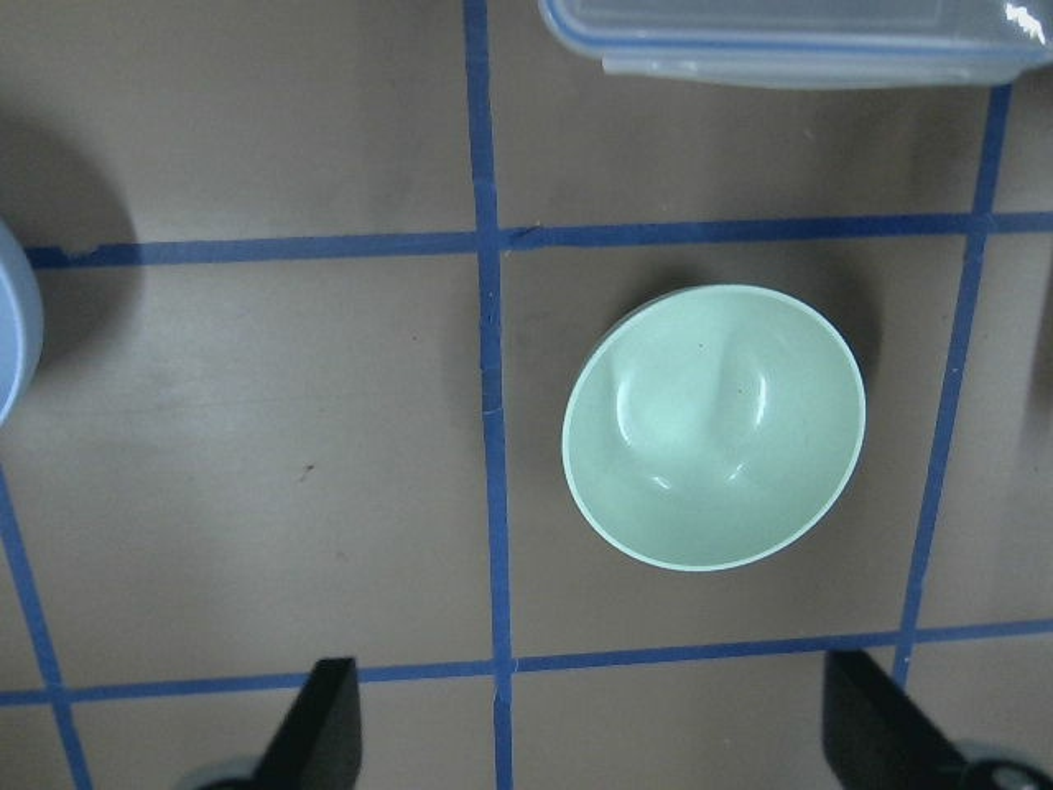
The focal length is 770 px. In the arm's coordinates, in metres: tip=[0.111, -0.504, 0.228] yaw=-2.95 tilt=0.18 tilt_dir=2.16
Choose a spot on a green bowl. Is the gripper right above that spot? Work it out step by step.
Green bowl: pixel (714, 423)
Where the gripper would land: (521, 387)
Error right in the picture ≈ 0.098 m
Error up in the picture ≈ -0.022 m
Picture right, in the arm's axes = (cos(yaw), sin(yaw)) = (cos(-2.95), sin(-2.95)) = (-0.982, -0.190)
Picture up, in the arm's axes = (-sin(yaw), cos(yaw)) = (0.190, -0.982)
Move = error right × picture right + error up × picture up = 0.098 × (-0.982, -0.190) + (-0.022) × (0.190, -0.982) = (-0.100, 0.003) m
New position = tip + move = (0.111, -0.504) + (-0.100, 0.003) = (0.011, -0.501) m
Distance to move = √((-0.100)² + 0.003²) = 0.100 m
Lined up (within 0.02 m)? 0.100 ≥ 0.02, so no
